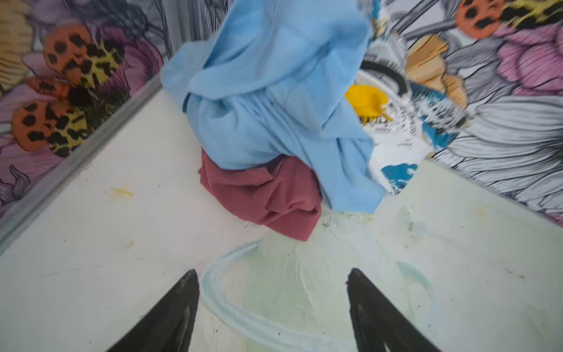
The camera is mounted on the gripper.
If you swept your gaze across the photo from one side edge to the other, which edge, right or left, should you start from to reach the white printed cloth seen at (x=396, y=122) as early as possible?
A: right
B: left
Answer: A
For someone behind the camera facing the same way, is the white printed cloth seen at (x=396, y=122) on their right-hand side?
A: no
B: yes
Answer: B
